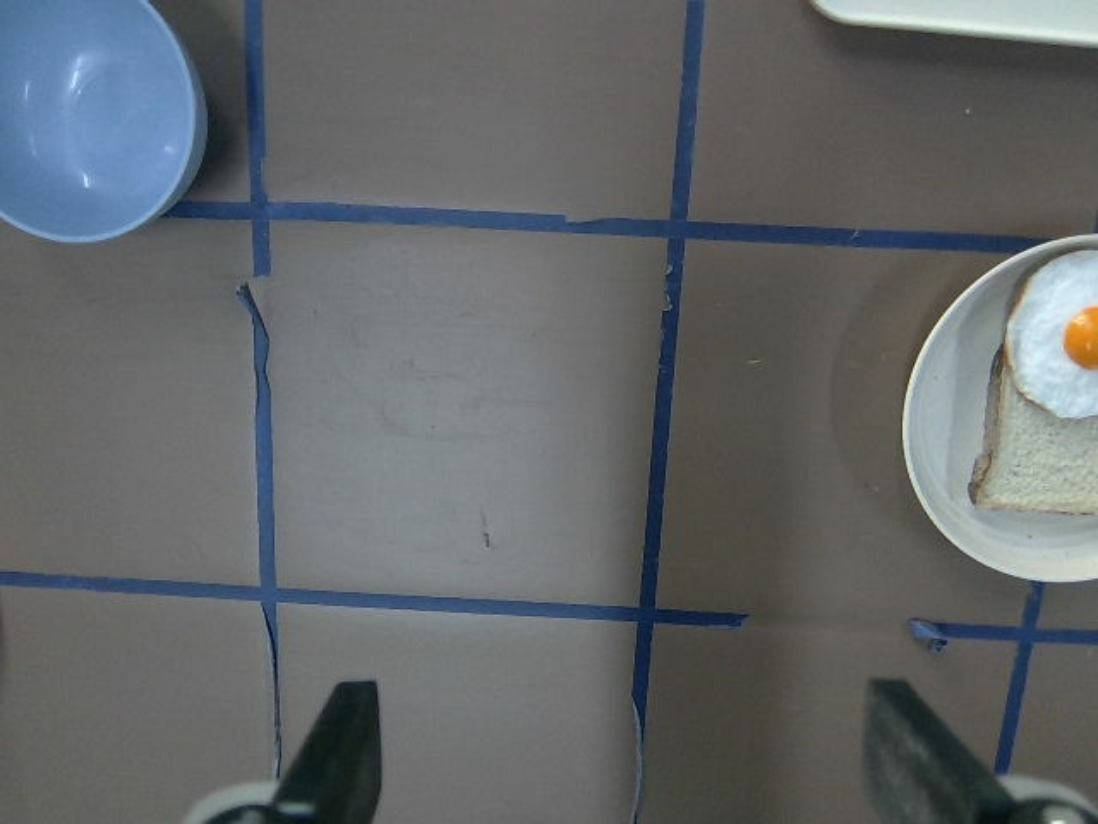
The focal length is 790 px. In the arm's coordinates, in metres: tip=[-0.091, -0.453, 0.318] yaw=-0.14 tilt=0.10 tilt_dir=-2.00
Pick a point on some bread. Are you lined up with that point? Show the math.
Bread: at (1038, 462)
Spot straight below the gripper: (589, 402)
Offset right in the picture ≈ 0.261 m
Offset up in the picture ≈ -0.032 m
Picture right, in the arm's axes = (cos(yaw), sin(yaw)) = (cos(-0.14), sin(-0.14)) = (0.990, -0.140)
Picture up, in the arm's axes = (-sin(yaw), cos(yaw)) = (0.140, 0.990)
Move = offset right * picture right + offset up * picture up = 0.261 * (0.990, -0.140) + (-0.032) * (0.140, 0.990) = (0.254, -0.068) m
New position = tip + move = (-0.091, -0.453) + (0.254, -0.068) = (0.163, -0.521) m
Distance to move = sqrt(0.254^2 + (-0.068)^2) = 0.263 m
Lined up (within 0.02 m)? 0.263 >= 0.02, so no
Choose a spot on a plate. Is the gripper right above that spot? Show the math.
Plate: at (1026, 545)
Spot straight below the gripper: (589, 402)
Offset right in the picture ≈ 0.267 m
Offset up in the picture ≈ -0.087 m
Picture right, in the arm's axes = (cos(yaw), sin(yaw)) = (cos(-0.14), sin(-0.14)) = (0.990, -0.140)
Picture up, in the arm's axes = (-sin(yaw), cos(yaw)) = (0.140, 0.990)
Move = offset right * picture right + offset up * picture up = 0.267 * (0.990, -0.140) + (-0.087) * (0.140, 0.990) = (0.252, -0.124) m
New position = tip + move = (-0.091, -0.453) + (0.252, -0.124) = (0.161, -0.577) m
Distance to move = sqrt(0.252^2 + (-0.124)^2) = 0.281 m
Lined up (within 0.02 m)? 0.281 >= 0.02, so no
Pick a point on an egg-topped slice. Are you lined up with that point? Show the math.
Egg-topped slice: at (1054, 318)
Spot straight below the gripper: (589, 402)
Offset right in the picture ≈ 0.254 m
Offset up in the picture ≈ 0.052 m
Picture right, in the arm's axes = (cos(yaw), sin(yaw)) = (cos(-0.14), sin(-0.14)) = (0.990, -0.140)
Picture up, in the arm's axes = (-sin(yaw), cos(yaw)) = (0.140, 0.990)
Move = offset right * picture right + offset up * picture up = 0.254 * (0.990, -0.140) + 0.052 * (0.140, 0.990) = (0.259, 0.016) m
New position = tip + move = (-0.091, -0.453) + (0.259, 0.016) = (0.168, -0.437) m
Distance to move = sqrt(0.259^2 + 0.016^2) = 0.259 m
Lined up (within 0.02 m)? 0.259 >= 0.02, so no
